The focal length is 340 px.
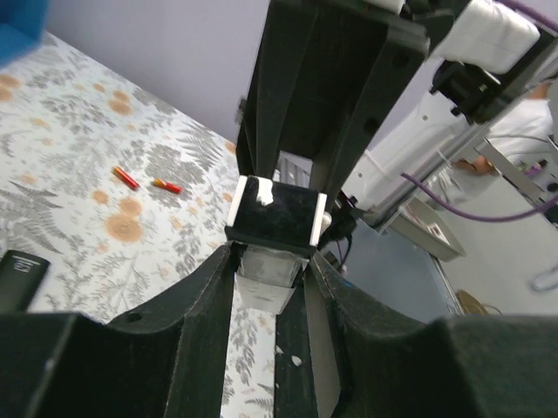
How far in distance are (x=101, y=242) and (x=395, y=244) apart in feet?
2.43

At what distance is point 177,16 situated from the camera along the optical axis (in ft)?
2.14

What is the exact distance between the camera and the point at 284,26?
0.15 m

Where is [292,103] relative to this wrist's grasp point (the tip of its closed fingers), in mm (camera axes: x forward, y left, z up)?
(47, -13, 81)

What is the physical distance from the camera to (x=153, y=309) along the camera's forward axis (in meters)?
0.08

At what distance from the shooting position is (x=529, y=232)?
1.77m

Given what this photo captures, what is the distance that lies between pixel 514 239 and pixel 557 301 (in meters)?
0.35

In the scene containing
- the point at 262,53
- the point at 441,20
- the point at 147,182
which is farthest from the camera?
the point at 147,182

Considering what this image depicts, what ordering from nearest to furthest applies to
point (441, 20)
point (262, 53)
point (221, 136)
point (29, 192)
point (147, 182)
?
point (262, 53)
point (441, 20)
point (29, 192)
point (147, 182)
point (221, 136)

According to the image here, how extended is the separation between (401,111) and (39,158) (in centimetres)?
68.7

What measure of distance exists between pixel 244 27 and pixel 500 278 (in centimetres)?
189.8

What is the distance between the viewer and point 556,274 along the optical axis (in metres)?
1.67

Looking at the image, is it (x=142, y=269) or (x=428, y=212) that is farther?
(x=428, y=212)

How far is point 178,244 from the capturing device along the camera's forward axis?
468mm

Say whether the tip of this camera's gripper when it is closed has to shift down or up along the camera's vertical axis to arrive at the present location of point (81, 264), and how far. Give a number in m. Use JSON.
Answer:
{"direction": "down", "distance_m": 0.039}

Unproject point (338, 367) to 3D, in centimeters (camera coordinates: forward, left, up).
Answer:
(6.8, -1.3, -3.1)

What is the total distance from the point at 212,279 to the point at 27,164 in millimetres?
428

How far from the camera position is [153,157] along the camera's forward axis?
1.860 ft

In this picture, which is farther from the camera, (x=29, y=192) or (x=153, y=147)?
(x=153, y=147)

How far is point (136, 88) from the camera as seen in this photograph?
26.83 inches

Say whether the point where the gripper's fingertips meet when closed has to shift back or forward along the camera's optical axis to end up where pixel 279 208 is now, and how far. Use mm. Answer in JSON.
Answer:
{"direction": "back", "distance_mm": 40}

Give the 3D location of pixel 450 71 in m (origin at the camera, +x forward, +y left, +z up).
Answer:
(0.449, -0.236, 0.186)

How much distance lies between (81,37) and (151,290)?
573mm

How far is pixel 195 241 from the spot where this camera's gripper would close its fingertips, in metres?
0.36

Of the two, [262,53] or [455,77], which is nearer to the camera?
[262,53]

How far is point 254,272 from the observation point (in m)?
0.14

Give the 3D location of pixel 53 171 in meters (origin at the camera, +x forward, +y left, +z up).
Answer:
(0.429, 0.277, 0.052)
